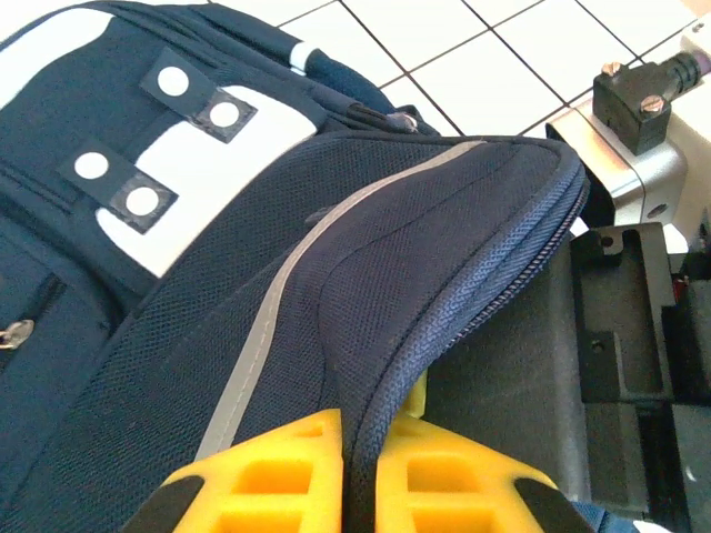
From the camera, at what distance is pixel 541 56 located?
395 mm

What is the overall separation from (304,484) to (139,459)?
0.395 ft

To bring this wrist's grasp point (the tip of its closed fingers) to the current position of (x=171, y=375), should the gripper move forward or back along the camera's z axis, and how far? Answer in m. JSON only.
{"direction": "forward", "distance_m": 0.078}

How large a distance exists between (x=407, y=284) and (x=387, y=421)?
1.21 inches

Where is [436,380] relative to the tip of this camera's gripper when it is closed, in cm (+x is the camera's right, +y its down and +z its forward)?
(2.0, -0.5, 2.2)

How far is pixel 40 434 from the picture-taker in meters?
0.179

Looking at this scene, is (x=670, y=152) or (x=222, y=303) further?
(x=222, y=303)

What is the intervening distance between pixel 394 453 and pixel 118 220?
0.202 meters

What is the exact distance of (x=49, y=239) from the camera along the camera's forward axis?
0.220 metres

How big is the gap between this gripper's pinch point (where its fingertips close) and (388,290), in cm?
3.0

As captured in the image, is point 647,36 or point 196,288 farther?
point 647,36

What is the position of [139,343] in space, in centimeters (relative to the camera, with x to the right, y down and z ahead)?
(-8.9, 3.1, 18.2)

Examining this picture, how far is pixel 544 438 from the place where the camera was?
0.099 meters

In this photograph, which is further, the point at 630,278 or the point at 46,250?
the point at 46,250

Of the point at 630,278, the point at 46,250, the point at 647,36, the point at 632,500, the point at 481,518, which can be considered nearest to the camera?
the point at 481,518

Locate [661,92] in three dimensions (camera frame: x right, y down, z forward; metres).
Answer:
(0.089, -0.051, 0.125)

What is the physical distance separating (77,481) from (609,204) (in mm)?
209

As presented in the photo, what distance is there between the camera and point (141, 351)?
0.180 meters

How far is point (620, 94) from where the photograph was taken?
0.128 m

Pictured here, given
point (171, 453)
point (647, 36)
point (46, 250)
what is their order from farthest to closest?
point (647, 36) > point (46, 250) > point (171, 453)

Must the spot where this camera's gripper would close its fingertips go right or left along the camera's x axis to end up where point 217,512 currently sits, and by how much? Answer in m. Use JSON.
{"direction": "left", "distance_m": 0.019}

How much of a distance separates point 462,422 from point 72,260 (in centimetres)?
20.7

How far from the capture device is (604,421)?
9.7 cm

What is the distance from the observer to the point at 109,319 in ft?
0.686

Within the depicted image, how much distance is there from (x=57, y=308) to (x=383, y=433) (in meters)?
0.208

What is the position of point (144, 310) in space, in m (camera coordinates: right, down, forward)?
(-0.089, 0.018, 0.188)

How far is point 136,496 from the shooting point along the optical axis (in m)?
0.154
